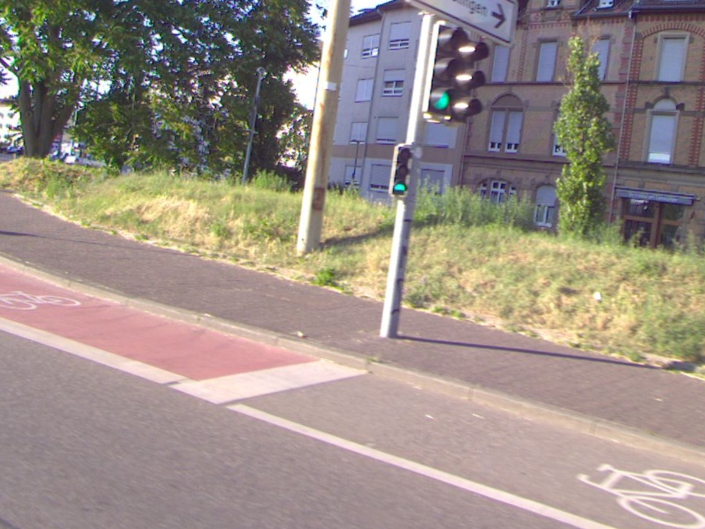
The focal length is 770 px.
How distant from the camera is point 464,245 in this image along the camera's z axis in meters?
11.2

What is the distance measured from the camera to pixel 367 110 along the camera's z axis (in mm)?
49048

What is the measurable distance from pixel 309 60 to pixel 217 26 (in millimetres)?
4281

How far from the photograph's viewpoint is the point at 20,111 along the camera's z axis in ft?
101

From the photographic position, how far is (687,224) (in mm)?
31030

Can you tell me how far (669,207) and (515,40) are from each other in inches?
1329

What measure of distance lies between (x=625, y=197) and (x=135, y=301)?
2874 centimetres

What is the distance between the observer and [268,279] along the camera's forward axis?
418 inches

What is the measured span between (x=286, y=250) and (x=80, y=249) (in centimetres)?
299

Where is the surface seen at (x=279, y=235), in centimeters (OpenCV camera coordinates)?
(-121, -48, 1316)

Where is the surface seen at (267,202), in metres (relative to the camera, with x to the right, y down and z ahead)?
(-1.53, -1.12, 14.38)

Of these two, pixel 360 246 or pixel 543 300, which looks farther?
pixel 360 246

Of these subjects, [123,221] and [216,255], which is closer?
[216,255]

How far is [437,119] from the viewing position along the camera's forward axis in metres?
7.15

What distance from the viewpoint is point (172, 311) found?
792cm

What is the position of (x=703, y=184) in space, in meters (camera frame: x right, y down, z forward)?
(14.72, -3.20, 30.59)

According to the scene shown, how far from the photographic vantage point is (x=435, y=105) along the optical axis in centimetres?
699

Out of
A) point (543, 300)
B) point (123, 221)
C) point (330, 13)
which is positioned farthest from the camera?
point (123, 221)

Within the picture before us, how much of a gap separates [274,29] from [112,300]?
24.5 m

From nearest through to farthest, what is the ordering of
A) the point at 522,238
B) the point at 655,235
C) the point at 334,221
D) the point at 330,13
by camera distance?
1. the point at 522,238
2. the point at 330,13
3. the point at 334,221
4. the point at 655,235

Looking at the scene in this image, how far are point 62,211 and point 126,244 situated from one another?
443 centimetres

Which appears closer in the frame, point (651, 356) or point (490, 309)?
point (651, 356)

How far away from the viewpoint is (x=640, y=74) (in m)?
32.3
